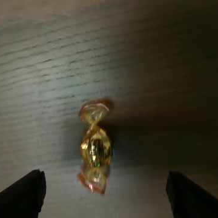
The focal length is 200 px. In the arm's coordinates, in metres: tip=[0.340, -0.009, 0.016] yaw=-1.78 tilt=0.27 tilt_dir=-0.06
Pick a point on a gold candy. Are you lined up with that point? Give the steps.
Gold candy: pixel (95, 147)
Spot straight below the gripper: (111, 151)
Error right in the image ~ -0.009 m
Error up in the image ~ 0.004 m
Image right, in the arm's axes = (cos(yaw), sin(yaw)) = (cos(-1.78), sin(-1.78)) = (-0.208, -0.978)
Image up, in the arm's axes = (-sin(yaw), cos(yaw)) = (0.978, -0.208)
Move = error right * image right + error up * image up = -0.009 * (-0.208, -0.978) + 0.004 * (0.978, -0.208) = (0.006, 0.008) m
New position = tip + move = (0.340, -0.009) + (0.006, 0.008) = (0.346, -0.001) m
Distance to move = sqrt(0.006**2 + 0.008**2) = 0.010 m
Lined up (within 0.02 m)? 0.010 < 0.02, so yes
